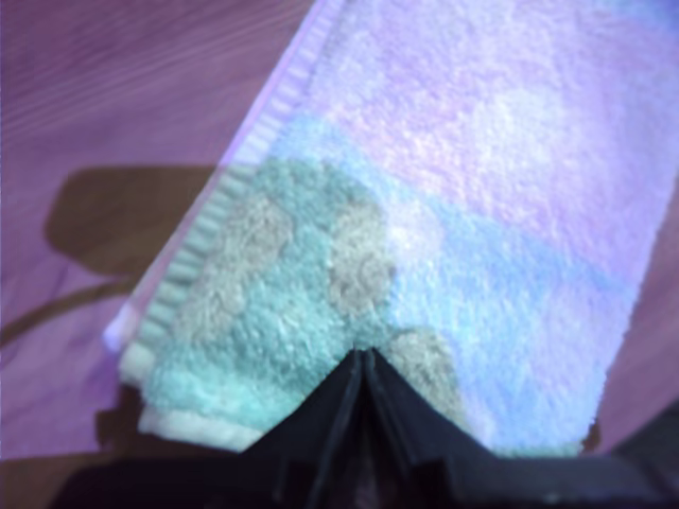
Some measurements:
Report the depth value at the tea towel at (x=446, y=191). approximately 13.8 centimetres
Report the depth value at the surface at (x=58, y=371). approximately 12.7 centimetres
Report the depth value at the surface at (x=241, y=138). approximately 14.5 centimetres
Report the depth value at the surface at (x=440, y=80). approximately 14.6 centimetres
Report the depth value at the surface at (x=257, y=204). approximately 12.9 centimetres
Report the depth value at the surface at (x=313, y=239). approximately 12.9 centimetres
